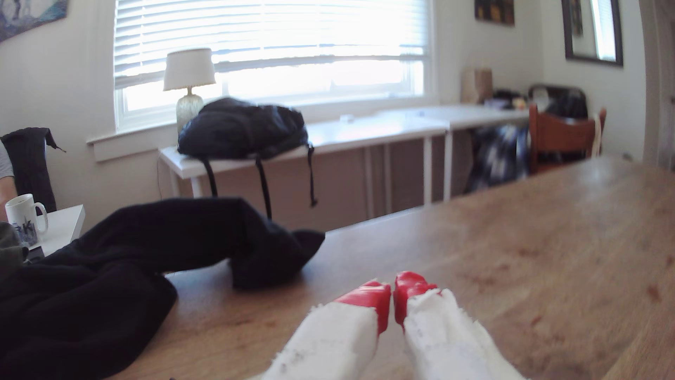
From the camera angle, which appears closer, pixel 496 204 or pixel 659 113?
pixel 496 204

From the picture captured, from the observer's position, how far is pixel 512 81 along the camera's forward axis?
9.170 ft

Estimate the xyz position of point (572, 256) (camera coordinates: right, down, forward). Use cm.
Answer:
(31.6, 8.4, 55.2)

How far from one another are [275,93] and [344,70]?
39.4cm

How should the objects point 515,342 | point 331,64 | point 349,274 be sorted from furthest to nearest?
point 331,64, point 349,274, point 515,342

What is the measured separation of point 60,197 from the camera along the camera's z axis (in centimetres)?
153.0

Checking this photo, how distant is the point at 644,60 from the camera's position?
1994 millimetres

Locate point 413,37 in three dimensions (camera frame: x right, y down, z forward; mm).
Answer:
(340, -924, 2322)

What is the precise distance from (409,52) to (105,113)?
1.656 metres

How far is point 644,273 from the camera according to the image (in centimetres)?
48.5

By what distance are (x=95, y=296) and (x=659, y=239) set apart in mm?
834

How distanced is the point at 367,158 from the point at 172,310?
187.3cm

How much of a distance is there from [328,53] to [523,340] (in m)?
1.931

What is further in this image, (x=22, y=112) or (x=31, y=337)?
(x=22, y=112)

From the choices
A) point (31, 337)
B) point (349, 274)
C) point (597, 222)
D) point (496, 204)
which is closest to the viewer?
point (31, 337)

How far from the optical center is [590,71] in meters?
2.465

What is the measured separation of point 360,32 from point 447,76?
0.642 meters

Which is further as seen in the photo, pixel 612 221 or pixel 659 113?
pixel 659 113

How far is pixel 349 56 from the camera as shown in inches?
84.05

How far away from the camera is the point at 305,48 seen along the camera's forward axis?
6.623 feet

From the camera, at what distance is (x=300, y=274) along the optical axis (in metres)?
0.528

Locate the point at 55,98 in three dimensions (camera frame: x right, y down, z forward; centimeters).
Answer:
(-132.8, -44.7, 141.0)

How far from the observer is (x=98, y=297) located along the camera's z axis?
0.343 metres
